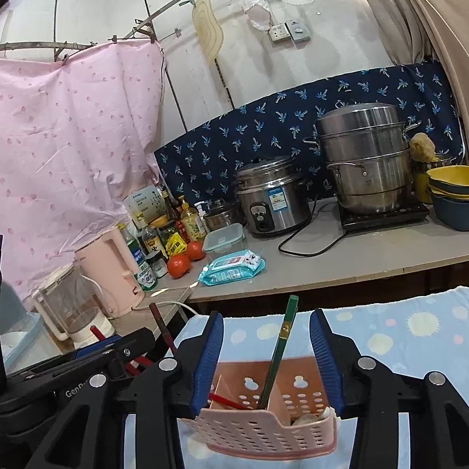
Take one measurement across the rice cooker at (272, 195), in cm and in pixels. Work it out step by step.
Real size ≈ 24.2 cm
Edges: (241, 206), (305, 184)
Size in the image = √((305 - 241)² + (206 - 184)²) = 68 px
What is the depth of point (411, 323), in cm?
37.9
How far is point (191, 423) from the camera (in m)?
0.234
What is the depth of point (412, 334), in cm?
35.8
